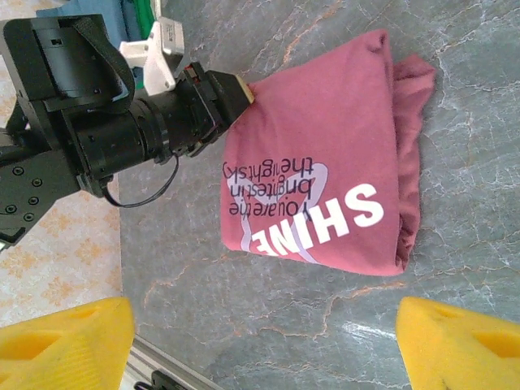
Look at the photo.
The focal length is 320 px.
Measured against the claw, the fabric located at (x=320, y=166) lies right.
Seen from the camera, the fabric located at (x=320, y=166) lies at a depth of 28 cm.
